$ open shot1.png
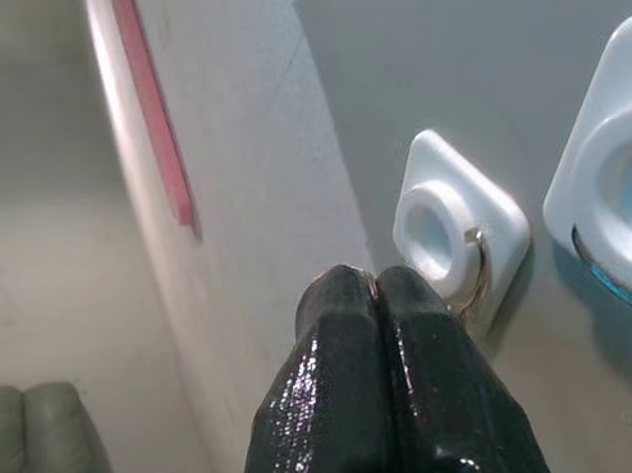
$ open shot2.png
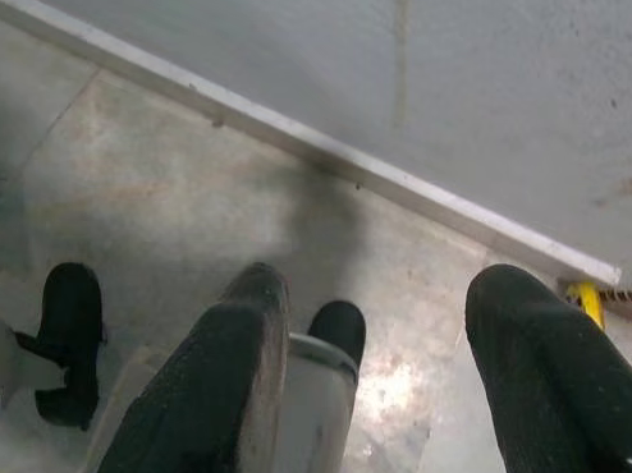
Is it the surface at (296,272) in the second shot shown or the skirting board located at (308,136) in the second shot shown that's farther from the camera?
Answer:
the surface at (296,272) in the second shot shown
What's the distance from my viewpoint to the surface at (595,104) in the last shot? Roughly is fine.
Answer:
26 cm
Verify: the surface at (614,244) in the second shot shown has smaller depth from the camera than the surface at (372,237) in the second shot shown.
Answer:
yes
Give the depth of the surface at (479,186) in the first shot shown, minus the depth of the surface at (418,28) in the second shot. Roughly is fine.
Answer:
-16 cm
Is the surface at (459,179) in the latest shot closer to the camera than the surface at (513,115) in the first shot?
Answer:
no
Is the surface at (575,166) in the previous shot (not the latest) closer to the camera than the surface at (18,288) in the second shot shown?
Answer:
yes
